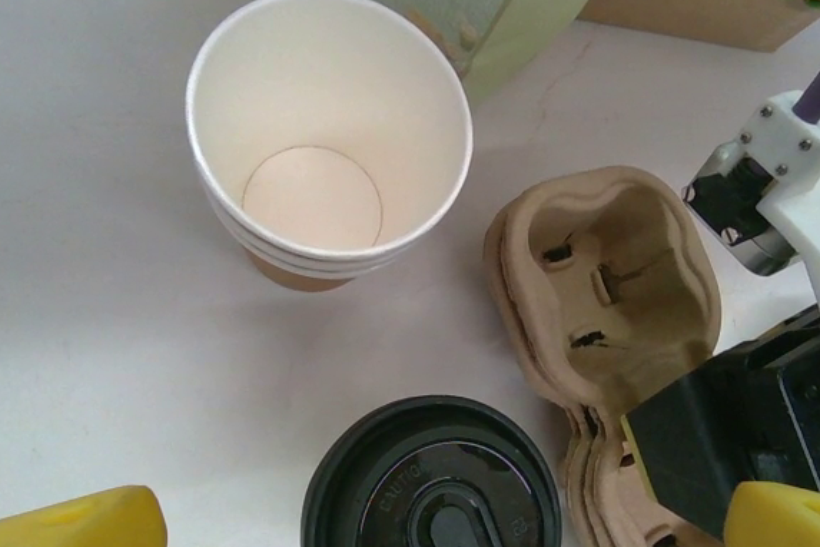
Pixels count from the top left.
The open lidless brown cup measures 0.089 m across.
The pulp cup carrier near (606, 292) lies at a distance from the takeout coffee near (434, 519) of about 0.170 m.
The takeout coffee sits 0.172 m from the camera.
